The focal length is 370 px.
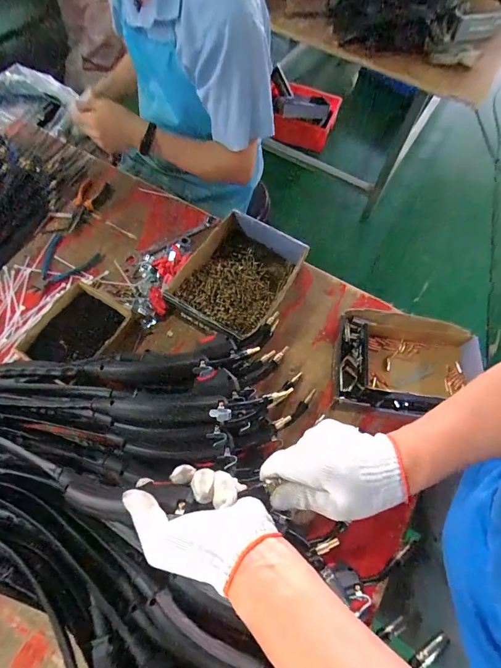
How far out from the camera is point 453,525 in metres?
0.53

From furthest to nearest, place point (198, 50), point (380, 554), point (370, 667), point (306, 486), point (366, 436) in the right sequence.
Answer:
point (198, 50)
point (380, 554)
point (366, 436)
point (306, 486)
point (370, 667)

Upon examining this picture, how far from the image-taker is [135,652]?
0.45 metres

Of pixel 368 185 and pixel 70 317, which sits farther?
pixel 368 185

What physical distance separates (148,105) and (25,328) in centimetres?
61.4

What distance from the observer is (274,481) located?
1.229ft

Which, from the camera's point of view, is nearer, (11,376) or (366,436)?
(366,436)

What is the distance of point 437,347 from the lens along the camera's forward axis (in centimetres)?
68.1

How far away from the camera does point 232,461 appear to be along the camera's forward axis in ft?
1.76

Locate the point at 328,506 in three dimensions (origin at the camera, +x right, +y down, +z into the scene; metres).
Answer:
(0.076, 0.167, 0.356)

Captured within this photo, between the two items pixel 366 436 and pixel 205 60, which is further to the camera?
pixel 205 60

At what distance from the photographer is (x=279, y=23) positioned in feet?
4.16

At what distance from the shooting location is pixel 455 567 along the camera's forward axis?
513mm

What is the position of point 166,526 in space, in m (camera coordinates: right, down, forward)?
(-0.076, 0.174, 0.331)

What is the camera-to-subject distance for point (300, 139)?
2.26 m

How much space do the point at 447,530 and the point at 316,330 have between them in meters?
0.39

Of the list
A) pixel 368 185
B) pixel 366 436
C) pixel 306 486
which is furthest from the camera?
pixel 368 185

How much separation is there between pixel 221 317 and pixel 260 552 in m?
0.46

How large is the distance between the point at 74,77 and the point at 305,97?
145.3 cm

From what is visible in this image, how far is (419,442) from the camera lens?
388mm

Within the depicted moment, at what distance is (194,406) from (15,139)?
738mm

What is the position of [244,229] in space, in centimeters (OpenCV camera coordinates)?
(-1.4, -22.4, 79.2)

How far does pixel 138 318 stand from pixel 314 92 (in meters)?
1.96
